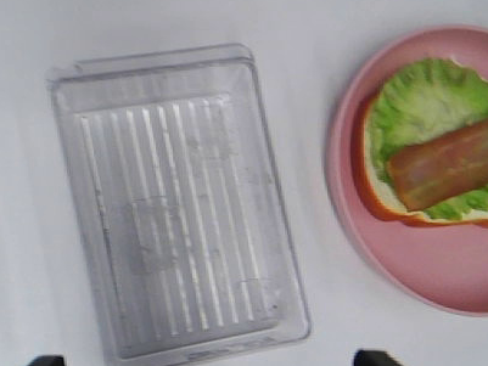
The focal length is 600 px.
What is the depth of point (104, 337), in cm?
41.0
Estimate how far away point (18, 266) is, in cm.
40.4
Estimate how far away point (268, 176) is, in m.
0.398
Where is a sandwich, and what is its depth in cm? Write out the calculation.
Pixel: (448, 141)
Opposite edges: (447, 224), (460, 66)
Span in pixels = sqrt((460 - 447)**2 + (224 - 66)**2) = 159 px
Actual span ~ 11.7 cm
Distance = focal length * actual span / span in pixels = 600 * 11.7 / 159 = 44.2 cm
